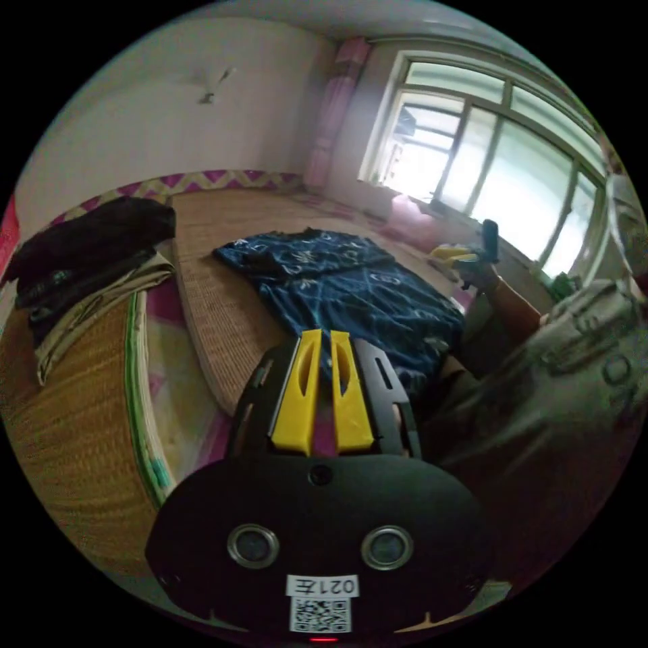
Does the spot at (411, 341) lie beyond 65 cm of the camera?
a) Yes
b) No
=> b
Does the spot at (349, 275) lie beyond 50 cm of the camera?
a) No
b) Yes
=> b
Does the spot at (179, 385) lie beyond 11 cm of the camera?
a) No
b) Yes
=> b
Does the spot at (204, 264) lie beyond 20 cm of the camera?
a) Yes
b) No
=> a
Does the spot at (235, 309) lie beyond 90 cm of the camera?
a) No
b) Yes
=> a
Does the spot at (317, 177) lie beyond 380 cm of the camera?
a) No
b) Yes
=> a
